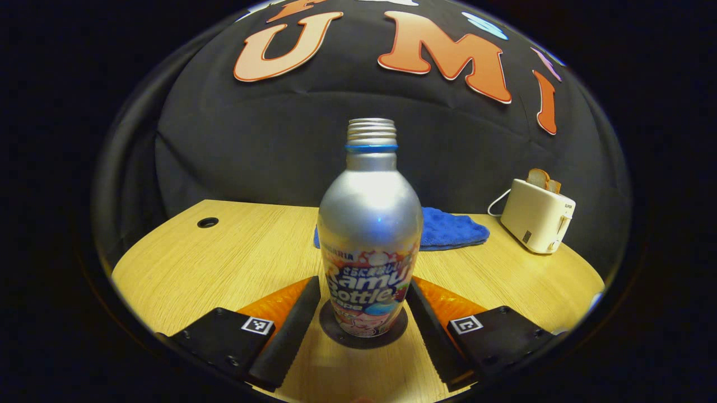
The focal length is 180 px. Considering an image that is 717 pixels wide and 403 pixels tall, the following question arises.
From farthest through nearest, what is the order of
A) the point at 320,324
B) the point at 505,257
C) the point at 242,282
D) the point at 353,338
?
the point at 505,257, the point at 242,282, the point at 320,324, the point at 353,338

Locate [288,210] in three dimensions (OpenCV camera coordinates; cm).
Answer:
(-16.4, 1.6, 39.8)

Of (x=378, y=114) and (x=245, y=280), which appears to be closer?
(x=245, y=280)

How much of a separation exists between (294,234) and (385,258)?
0.261 meters

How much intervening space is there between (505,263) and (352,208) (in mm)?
341

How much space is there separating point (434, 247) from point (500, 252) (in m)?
0.164

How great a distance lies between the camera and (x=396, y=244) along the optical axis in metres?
0.080

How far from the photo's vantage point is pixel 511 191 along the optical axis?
373 mm

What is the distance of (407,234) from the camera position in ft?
0.266

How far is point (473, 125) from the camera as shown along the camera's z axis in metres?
0.328

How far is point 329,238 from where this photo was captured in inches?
3.40

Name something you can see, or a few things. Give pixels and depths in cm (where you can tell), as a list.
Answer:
- silver water bottle (369, 235)
- dark round coaster (386, 336): 12.1 cm

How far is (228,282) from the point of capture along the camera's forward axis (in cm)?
16.2

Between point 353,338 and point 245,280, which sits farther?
point 245,280

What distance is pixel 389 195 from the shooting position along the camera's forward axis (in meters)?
0.081

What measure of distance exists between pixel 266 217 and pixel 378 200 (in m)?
0.350

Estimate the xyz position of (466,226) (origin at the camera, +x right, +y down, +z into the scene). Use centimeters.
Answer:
(22.6, 5.1, 32.1)

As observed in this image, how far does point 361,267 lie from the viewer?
0.274 ft
